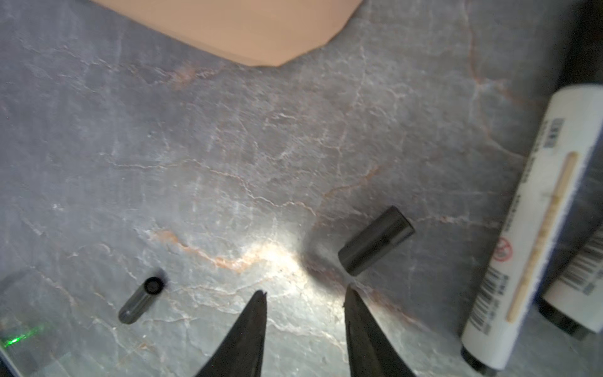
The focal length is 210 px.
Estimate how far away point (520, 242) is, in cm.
7.7
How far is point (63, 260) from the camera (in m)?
0.186
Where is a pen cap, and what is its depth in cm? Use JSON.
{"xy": [375, 239], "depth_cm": 9.9}
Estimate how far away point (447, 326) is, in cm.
9.6
